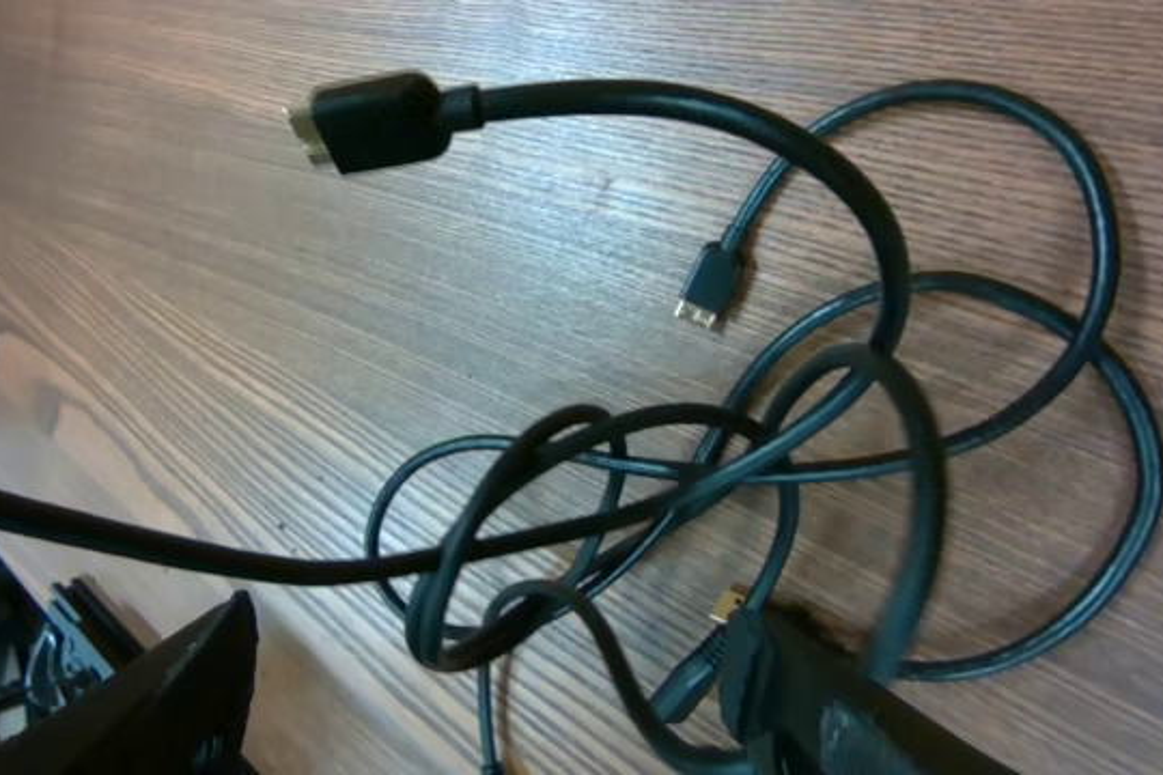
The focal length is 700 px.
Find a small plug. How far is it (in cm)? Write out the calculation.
Position in the image: (713, 278)
Endpoints: (696, 324), (726, 250)
Size in pixels = sqrt((726 - 696)^2 + (324 - 250)^2) = 80 px
True size ≈ 2.7 cm
Distance from the camera = focal length * true size / size in pixels = 700 * 2.7 / 80 = 23.6 cm
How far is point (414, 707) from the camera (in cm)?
32.6
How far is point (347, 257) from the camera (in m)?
0.338
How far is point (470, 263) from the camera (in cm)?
29.7
